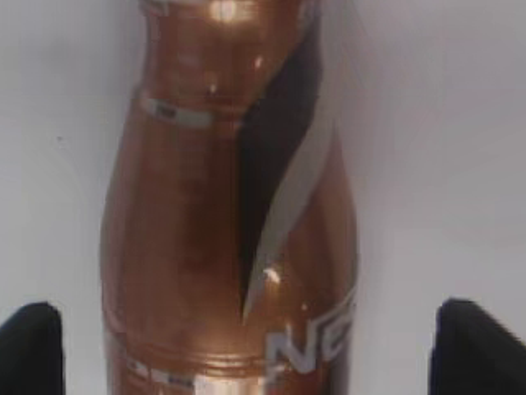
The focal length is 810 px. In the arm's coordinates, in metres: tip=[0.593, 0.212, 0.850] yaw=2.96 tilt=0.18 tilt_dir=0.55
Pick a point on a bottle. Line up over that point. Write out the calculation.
Bottle: pixel (229, 216)
Where the gripper would land: (270, 239)
Gap right in the image ≈ -0.007 m
Gap up in the image ≈ 0.005 m
Image right, in the arm's axes = (cos(yaw), sin(yaw)) = (cos(2.96), sin(2.96)) = (-0.984, 0.181)
Image up, in the arm's axes = (-sin(yaw), cos(yaw)) = (-0.181, -0.984)
Move = gap right × image right + gap up × image up = -0.007 × (-0.984, 0.181) + 0.005 × (-0.181, -0.984) = (0.006, -0.006) m
New position = tip + move = (0.593, 0.212) + (0.006, -0.006) = (0.599, 0.206) m
Distance to move = √(0.006² + (-0.006)²) = 0.008 m
Lined up already (within 0.02 m)? 0.008 < 0.02, so yes
